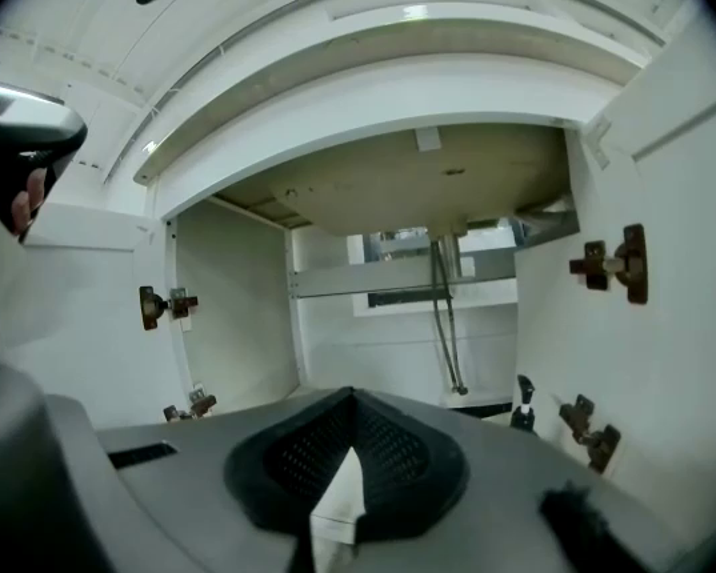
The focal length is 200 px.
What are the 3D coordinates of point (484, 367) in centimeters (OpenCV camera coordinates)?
(39.0, 24.8, 53.4)

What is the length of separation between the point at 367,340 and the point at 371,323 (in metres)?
0.058

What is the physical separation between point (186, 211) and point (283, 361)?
0.451m

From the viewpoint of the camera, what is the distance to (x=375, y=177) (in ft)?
0.737

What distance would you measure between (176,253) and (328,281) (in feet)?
1.304

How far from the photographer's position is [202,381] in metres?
0.286

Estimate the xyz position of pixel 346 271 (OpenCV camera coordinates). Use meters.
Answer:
(-0.035, -0.045, 0.582)

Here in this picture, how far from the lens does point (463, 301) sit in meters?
0.542

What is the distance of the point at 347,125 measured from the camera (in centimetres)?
14.6

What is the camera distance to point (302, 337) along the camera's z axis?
65.1 cm

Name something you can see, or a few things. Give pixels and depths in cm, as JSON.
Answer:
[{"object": "drain hoses", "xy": [443, 320], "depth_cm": 52.8}, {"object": "open cabinet", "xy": [367, 347], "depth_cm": 61.7}, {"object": "spray bottle", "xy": [524, 409], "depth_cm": 15.1}]

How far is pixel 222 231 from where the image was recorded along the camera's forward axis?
0.371 meters

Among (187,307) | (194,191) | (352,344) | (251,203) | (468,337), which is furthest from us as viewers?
(352,344)

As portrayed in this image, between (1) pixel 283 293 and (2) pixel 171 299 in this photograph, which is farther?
(1) pixel 283 293

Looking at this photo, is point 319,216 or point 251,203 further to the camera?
point 251,203

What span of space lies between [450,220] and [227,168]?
0.340 meters

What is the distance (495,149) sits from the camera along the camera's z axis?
0.551ft

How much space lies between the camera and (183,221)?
0.279 meters
